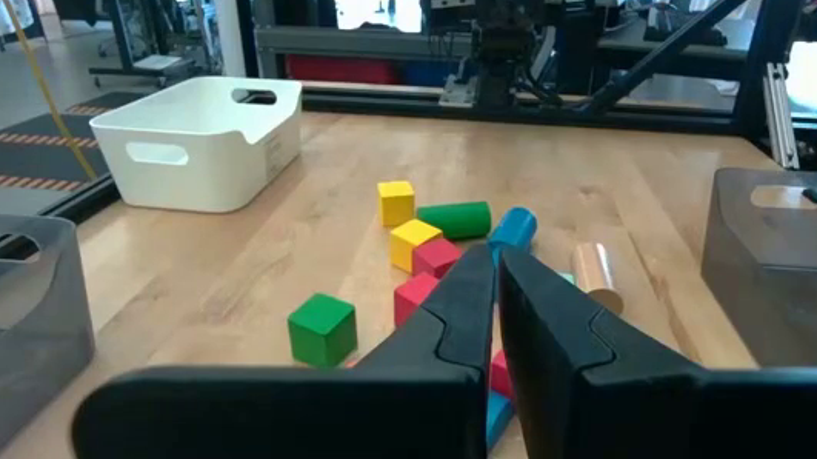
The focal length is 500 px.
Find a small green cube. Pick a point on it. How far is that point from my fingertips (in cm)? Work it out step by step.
Where the fingertips would meet: pixel (493, 275), depth ~ 11.0 cm
Small green cube: pixel (322, 321), depth ~ 29.3 cm
Forward = object depth - fingertip depth = 29.3 - 11.0 = 18.3 cm
Right of the fingertips ~ -8.3 cm
Down from the fingertips ~ 5.9 cm
Distance = sqrt(forward**2 + right**2 + down**2) = sqrt(18.3**2 + (-8.3)**2 + 5.9**2) = 20.9 cm
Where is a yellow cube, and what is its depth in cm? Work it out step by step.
Pixel: (414, 231)
Edges: (391, 263), (424, 223)
Size in the image = sqrt((424 - 391)**2 + (263 - 223)**2) = 52 px
Physical size ~ 4.0 cm
Depth = focal length * physical size / size in the image = 500 * 4.0 / 52 = 38.5 cm
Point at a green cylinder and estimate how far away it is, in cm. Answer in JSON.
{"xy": [462, 221], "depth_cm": 42.4}
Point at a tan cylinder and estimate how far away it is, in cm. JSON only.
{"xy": [591, 262], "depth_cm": 36.1}
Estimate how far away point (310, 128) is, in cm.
68.7
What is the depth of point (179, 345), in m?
0.31
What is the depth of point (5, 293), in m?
0.31
